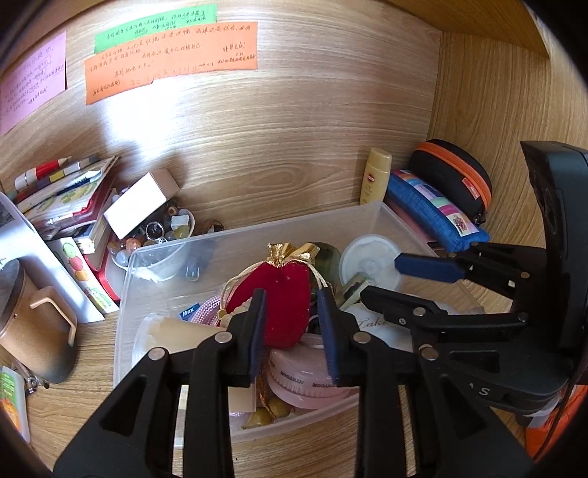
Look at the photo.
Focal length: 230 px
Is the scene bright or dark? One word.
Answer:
Bright
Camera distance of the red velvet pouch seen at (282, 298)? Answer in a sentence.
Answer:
It's about 15.8 centimeters away.
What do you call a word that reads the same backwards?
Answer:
A palindrome
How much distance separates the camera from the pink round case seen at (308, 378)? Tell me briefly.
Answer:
11.3 centimeters or so.
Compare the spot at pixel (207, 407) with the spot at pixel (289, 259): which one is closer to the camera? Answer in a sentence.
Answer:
It's the spot at pixel (207, 407).
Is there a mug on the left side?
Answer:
Yes, a brown mug with a handle stands on the left.
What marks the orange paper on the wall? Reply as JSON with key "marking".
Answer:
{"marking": "handwriting"}
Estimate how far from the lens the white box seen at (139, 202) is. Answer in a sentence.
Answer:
It's about 18.2 centimeters away.
